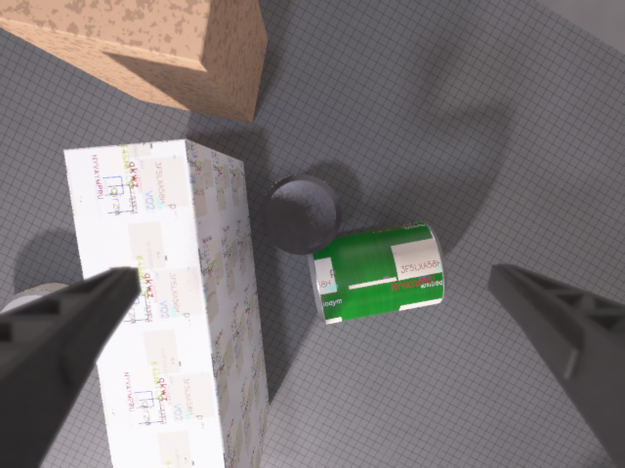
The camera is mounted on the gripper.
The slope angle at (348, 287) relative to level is 1°.
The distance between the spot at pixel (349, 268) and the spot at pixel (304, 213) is 88 mm.
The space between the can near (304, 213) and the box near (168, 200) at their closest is 26 mm.
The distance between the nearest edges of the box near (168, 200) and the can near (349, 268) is 53 mm.
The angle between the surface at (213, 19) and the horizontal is 90°.
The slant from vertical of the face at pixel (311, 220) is 90°.
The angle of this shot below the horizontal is 83°.
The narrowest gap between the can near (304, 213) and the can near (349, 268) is 5 mm.
